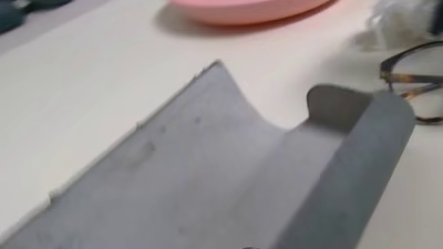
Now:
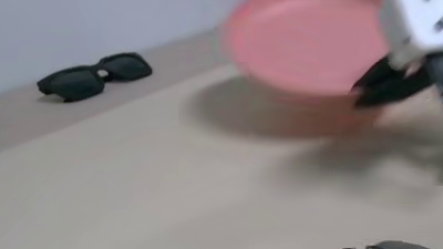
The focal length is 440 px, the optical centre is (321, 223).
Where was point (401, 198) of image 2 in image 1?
[342, 65]
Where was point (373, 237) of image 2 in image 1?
hidden
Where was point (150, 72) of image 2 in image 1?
out of view
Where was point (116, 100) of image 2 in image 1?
[44, 28]
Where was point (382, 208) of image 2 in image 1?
[325, 75]
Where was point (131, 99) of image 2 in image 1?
[59, 24]
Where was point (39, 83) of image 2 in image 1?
out of view
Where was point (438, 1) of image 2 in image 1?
out of view
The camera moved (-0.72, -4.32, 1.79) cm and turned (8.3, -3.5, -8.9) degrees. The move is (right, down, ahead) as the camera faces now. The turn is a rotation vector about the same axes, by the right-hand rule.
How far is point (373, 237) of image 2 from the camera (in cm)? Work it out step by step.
Same point in image 1: hidden, so can't triangulate
Estimated depth ≈ 25.8 cm
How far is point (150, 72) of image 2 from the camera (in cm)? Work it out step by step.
Same point in image 1: out of view, so can't triangulate
Estimated depth ≈ 57.0 cm
